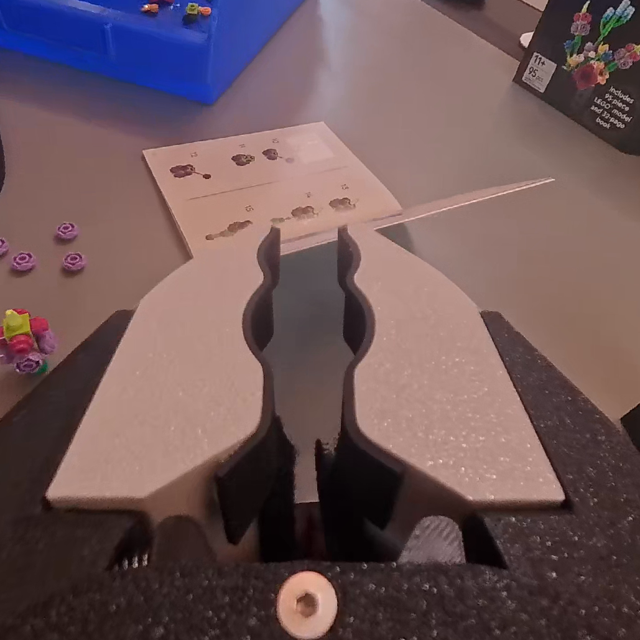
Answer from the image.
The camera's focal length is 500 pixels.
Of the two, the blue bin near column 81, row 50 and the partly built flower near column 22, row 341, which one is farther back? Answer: blue bin
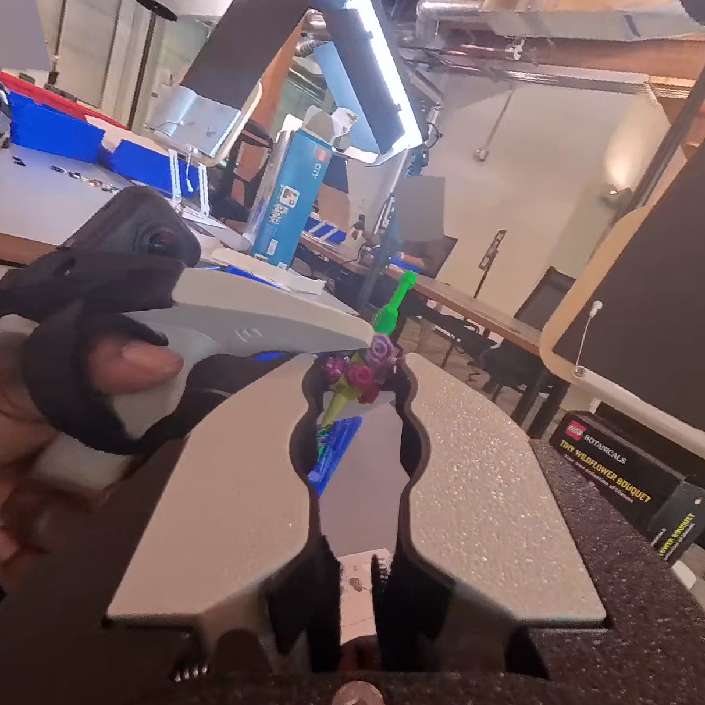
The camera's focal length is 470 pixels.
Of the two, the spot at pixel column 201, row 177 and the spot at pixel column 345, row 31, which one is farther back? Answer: spot at pixel column 201, row 177
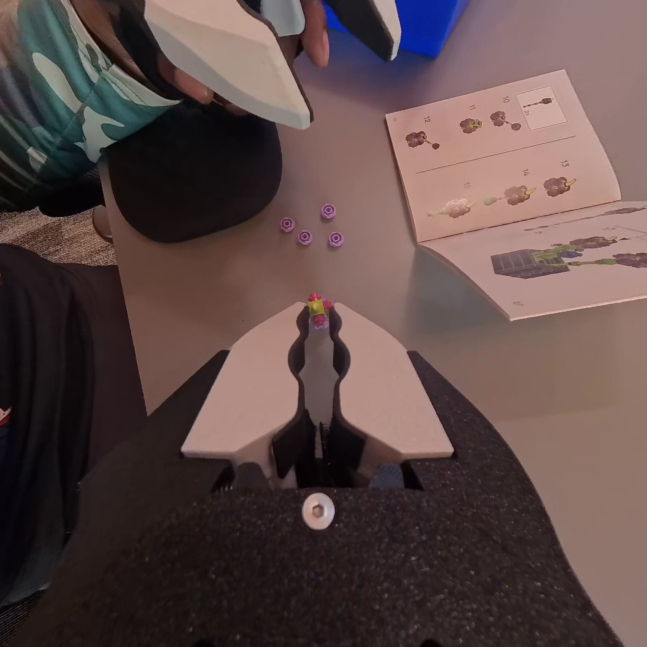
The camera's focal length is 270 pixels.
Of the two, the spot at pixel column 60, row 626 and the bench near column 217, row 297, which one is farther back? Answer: bench near column 217, row 297
